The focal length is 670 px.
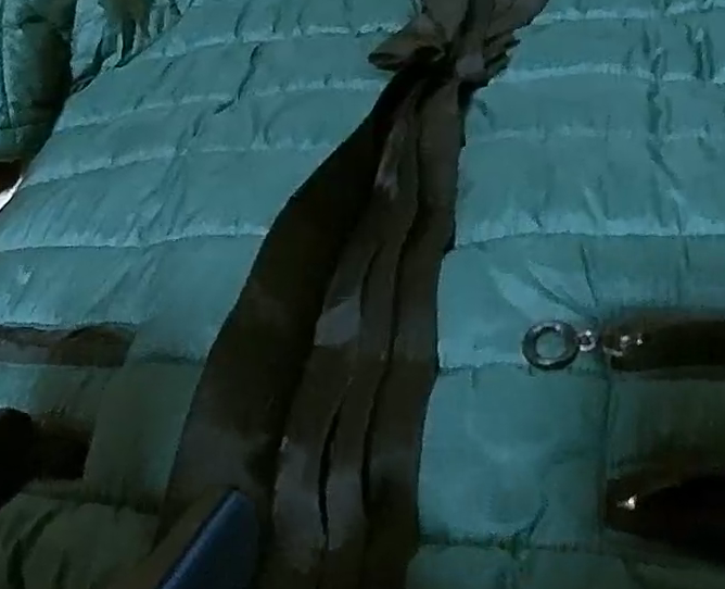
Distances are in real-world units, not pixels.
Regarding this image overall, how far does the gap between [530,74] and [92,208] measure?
19.8 centimetres

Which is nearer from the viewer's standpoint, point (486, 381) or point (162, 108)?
point (486, 381)

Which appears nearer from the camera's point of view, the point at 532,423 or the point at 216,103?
the point at 532,423

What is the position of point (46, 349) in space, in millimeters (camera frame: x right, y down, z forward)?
(-126, 20, 239)

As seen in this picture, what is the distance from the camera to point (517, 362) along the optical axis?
0.165m

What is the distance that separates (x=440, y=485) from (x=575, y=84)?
0.164 metres

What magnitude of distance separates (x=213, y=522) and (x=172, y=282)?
0.142m

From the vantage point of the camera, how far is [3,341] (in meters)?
0.254

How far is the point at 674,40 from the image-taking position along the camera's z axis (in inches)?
9.52

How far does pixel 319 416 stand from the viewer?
18.1cm

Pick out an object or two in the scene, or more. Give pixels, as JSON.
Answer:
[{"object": "black band", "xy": [358, 388]}]

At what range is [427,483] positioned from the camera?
15.4 centimetres

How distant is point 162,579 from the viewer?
0.285 ft

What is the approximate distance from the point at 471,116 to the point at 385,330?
9.5 centimetres

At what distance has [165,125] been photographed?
0.303 meters

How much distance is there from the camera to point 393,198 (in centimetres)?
22.0

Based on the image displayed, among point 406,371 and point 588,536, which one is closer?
point 588,536

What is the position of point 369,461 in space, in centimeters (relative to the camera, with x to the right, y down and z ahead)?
(0.1, 4.2, 16.4)
